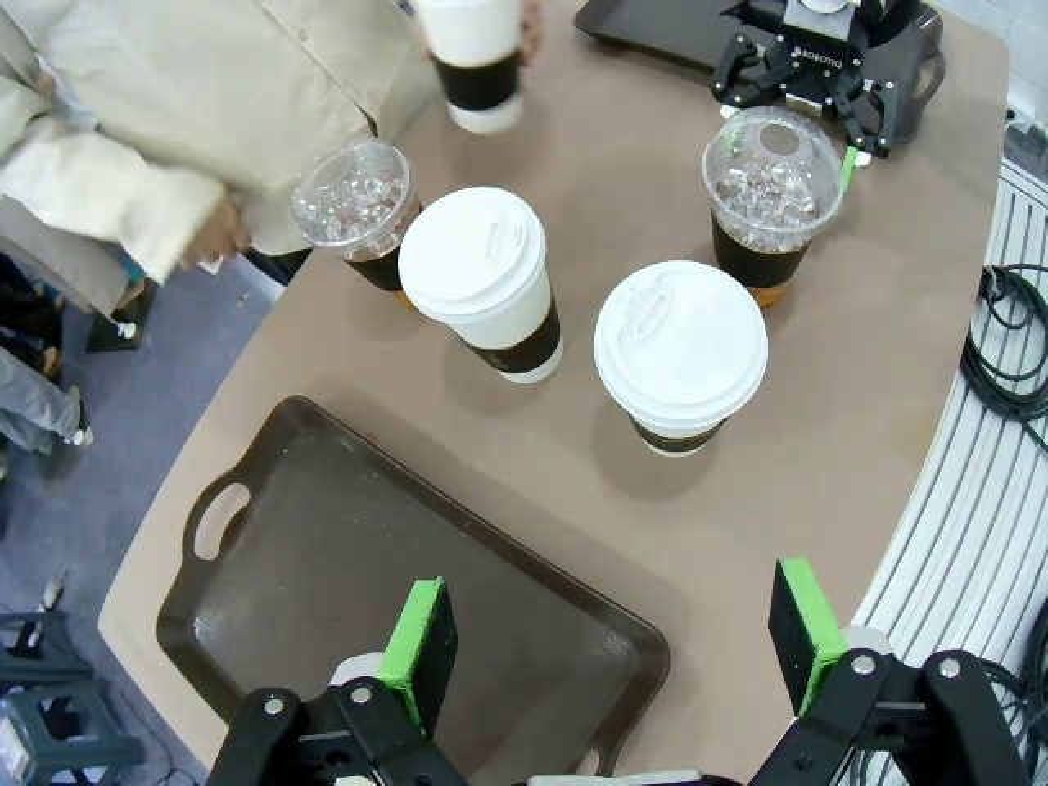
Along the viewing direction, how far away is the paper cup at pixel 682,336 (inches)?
11.4 in.

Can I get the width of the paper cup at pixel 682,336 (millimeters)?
89 mm.

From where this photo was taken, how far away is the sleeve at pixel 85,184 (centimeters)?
44.1 cm.

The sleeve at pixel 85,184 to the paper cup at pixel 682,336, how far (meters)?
0.560 m.

